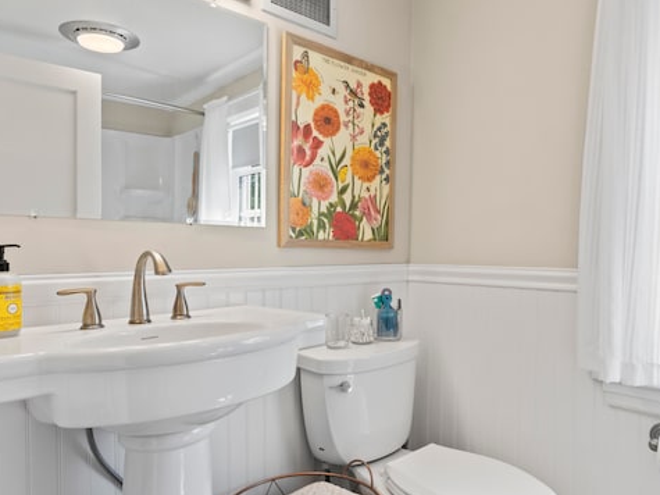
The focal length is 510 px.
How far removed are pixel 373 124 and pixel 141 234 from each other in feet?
3.12

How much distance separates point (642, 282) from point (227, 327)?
1096mm

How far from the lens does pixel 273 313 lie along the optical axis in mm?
1431

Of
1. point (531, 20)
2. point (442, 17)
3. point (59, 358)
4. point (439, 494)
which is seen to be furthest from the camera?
point (442, 17)

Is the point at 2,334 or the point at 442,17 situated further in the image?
the point at 442,17

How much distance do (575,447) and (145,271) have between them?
1365 millimetres

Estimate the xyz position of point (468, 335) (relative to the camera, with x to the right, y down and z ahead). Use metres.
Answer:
(0.51, 0.32, 1.83)

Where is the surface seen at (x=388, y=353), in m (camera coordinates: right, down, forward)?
(0.19, 0.35, 1.66)

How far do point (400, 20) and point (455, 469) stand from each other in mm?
1675

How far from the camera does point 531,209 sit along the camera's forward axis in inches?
65.2

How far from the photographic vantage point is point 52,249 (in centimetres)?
128

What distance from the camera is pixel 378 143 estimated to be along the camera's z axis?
6.41ft

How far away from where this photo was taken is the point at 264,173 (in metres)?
1.65

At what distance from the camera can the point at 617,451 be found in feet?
4.66

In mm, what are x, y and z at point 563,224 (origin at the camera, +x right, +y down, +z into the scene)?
(743, -73, 1570)

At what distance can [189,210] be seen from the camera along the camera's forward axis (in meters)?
1.49

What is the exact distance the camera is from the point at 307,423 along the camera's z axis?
165 centimetres

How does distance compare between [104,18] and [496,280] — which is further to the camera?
[496,280]

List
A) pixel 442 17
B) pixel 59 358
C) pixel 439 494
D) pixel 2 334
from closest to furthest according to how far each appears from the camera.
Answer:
pixel 59 358 → pixel 2 334 → pixel 439 494 → pixel 442 17

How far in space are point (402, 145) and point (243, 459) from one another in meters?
1.29

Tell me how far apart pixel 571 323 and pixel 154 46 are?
57.4 inches

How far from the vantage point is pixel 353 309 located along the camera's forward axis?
189cm

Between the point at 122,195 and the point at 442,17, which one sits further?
the point at 442,17
